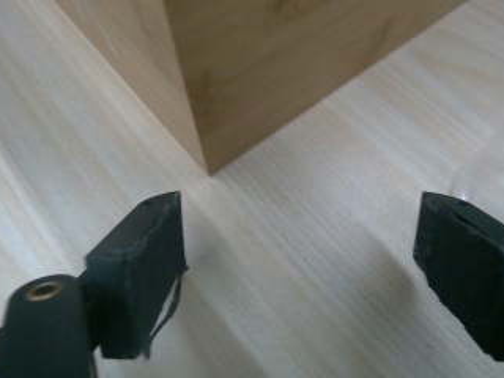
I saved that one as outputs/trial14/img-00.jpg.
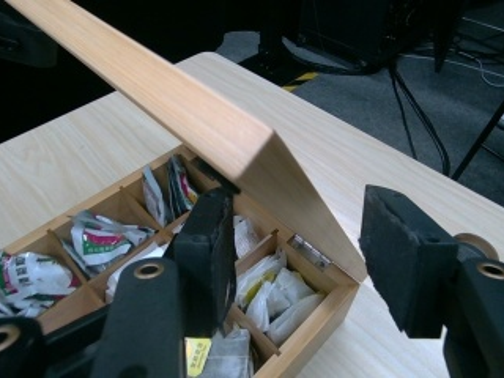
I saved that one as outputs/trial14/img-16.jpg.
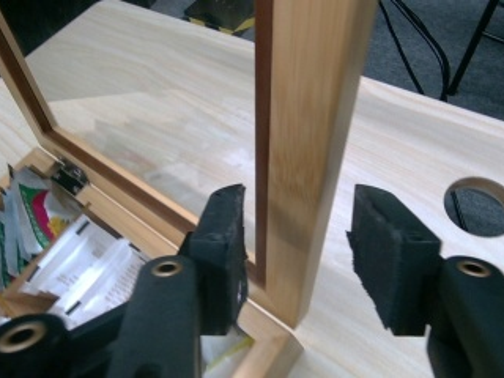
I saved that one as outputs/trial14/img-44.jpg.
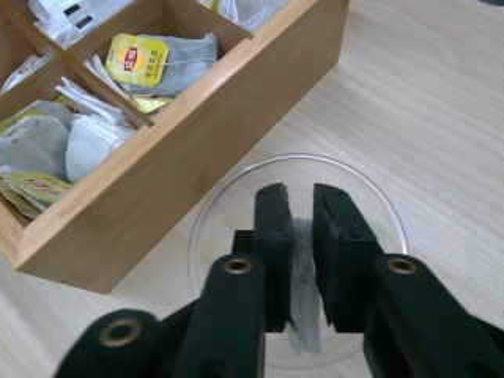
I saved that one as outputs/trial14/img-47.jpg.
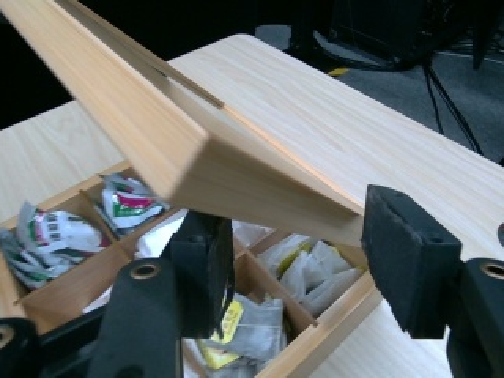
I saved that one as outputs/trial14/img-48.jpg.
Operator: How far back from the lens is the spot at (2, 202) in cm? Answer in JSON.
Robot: {"estimate_cm": 39.6}
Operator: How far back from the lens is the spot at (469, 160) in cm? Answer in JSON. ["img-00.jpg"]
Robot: {"estimate_cm": 12.4}
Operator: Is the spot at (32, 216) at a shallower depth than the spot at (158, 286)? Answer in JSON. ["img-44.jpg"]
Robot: {"estimate": false}
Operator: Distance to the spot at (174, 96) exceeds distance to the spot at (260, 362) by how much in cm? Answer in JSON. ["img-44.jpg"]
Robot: {"estimate_cm": 21.4}
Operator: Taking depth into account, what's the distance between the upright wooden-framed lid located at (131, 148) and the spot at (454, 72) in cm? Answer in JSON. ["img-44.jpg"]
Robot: {"estimate_cm": 115.7}
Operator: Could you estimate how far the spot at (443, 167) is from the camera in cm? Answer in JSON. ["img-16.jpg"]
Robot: {"estimate_cm": 128.2}
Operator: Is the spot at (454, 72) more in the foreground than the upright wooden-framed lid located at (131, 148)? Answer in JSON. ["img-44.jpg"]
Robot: {"estimate": false}
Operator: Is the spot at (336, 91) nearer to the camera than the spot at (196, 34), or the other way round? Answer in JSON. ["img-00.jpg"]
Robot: {"estimate": "spot at (196, 34)"}
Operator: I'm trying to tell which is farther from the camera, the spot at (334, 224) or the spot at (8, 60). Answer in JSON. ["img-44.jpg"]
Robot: {"estimate": "spot at (334, 224)"}
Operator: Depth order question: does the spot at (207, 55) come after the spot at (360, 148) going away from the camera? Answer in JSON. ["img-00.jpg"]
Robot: {"estimate": false}
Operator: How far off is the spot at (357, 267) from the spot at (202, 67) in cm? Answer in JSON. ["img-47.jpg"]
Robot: {"estimate_cm": 15.5}
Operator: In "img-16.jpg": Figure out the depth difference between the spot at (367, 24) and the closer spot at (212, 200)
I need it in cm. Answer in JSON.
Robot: {"estimate_cm": 145.3}
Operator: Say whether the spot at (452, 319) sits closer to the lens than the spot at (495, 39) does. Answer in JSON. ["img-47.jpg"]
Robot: {"estimate": true}
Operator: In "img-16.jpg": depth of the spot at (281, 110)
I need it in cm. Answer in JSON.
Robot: {"estimate_cm": 52.3}
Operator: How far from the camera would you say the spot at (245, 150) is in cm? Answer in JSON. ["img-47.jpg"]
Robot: {"estimate_cm": 23.1}
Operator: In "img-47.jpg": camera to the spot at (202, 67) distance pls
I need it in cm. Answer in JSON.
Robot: {"estimate_cm": 19.2}
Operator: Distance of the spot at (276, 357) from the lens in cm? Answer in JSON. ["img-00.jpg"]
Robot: {"estimate_cm": 9.6}
